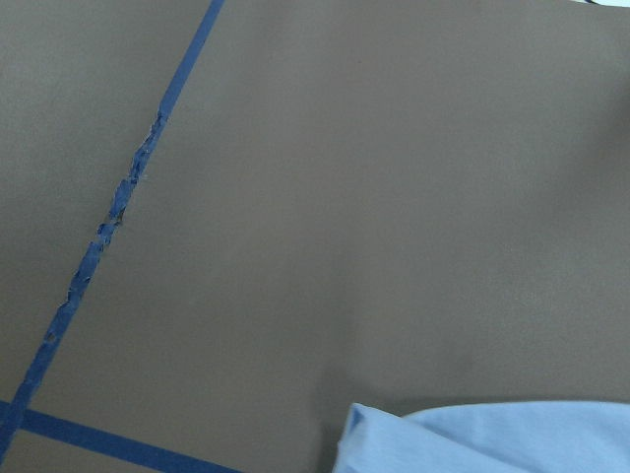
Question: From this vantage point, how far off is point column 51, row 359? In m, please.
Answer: 0.248

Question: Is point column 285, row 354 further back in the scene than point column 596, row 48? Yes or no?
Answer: No.

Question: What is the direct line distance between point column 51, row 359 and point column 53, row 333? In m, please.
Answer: 0.014

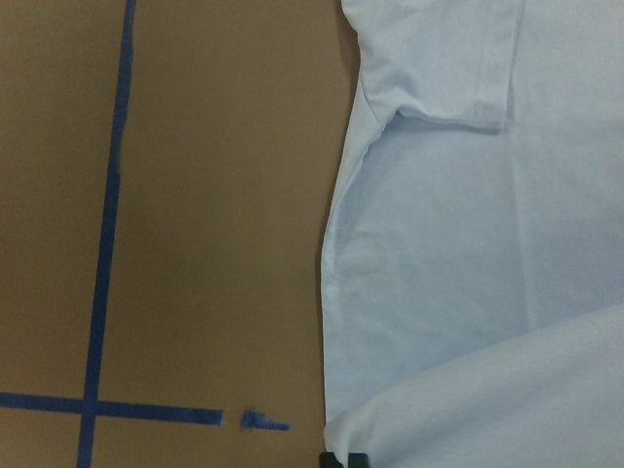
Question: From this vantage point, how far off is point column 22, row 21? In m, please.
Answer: 0.338

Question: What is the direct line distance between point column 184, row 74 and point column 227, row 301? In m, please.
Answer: 0.168

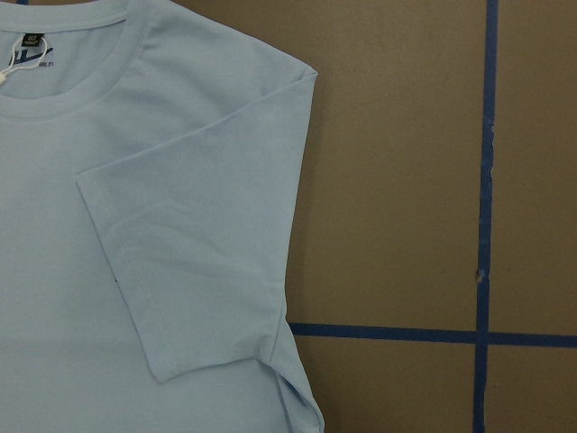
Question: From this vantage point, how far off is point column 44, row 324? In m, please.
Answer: 0.336

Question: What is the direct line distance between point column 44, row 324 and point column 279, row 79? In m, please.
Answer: 0.276

